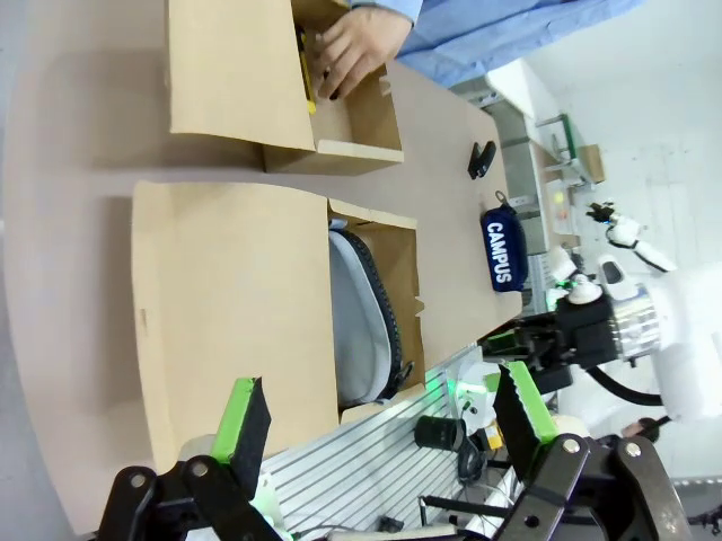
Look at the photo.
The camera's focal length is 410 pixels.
Q: If you measured from the camera, would pixel (246, 330) or pixel (414, 367) be closer? Answer in JSON.
A: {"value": "pixel (246, 330)"}
Q: Pixel (176, 282) is how far from the camera in metres? Answer in JSON.
A: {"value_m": 0.304}
Q: Depth of pixel (307, 127) from the viewer in metres? Answer in JSON.
A: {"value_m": 0.407}
Q: which of pixel (689, 191) and pixel (615, 273) does the camera see from farther away
Answer in JSON.
A: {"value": "pixel (689, 191)"}
